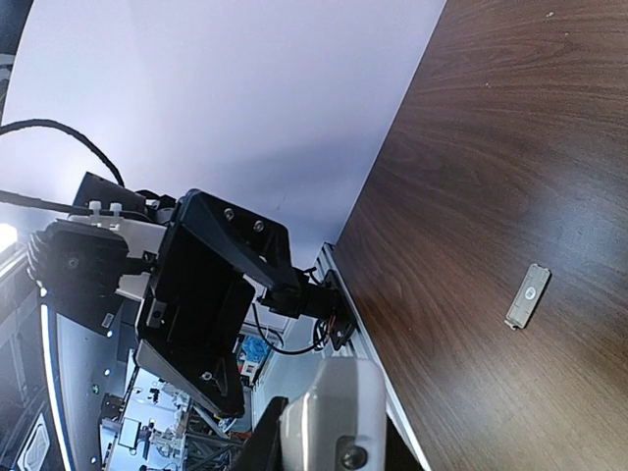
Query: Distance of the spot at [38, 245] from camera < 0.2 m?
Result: Yep.
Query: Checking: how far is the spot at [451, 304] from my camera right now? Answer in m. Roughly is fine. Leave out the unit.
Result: 0.35
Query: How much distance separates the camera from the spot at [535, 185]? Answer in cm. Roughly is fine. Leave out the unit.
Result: 28
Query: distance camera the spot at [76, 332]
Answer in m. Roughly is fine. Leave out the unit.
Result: 3.51
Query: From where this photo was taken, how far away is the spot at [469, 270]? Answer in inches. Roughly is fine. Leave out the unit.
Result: 13
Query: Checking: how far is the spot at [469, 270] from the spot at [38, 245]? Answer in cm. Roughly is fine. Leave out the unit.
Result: 38
